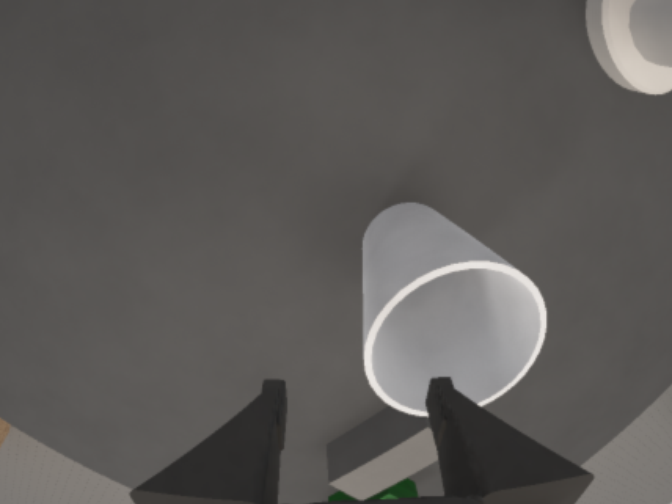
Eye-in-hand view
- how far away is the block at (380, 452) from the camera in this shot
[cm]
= 28.8
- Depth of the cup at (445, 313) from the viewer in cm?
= 23.7
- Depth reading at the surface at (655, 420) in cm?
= 189.2
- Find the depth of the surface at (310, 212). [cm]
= 24.9
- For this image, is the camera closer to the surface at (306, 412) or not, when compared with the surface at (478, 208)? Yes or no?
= no
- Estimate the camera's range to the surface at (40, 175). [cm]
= 22.1
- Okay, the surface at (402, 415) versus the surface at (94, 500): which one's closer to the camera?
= surface at (402, 415)
